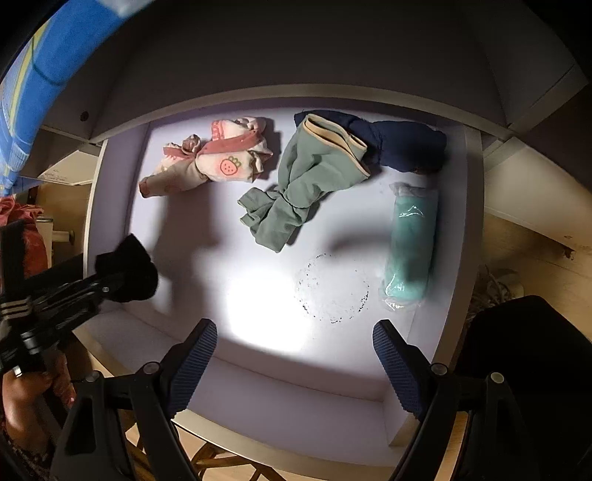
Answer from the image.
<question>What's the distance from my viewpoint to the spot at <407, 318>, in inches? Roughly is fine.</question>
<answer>8 inches.</answer>
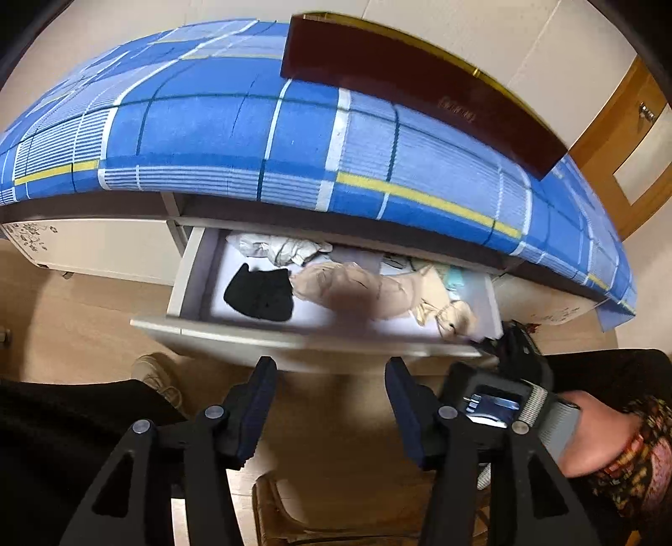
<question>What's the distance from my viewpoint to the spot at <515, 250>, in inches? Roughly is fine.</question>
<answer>7 inches.</answer>
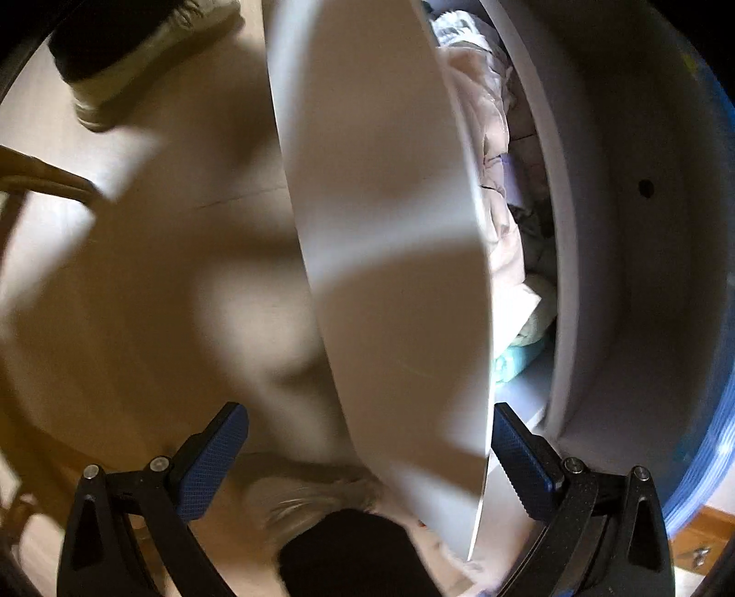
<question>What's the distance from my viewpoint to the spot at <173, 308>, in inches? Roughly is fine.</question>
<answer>7 inches.</answer>
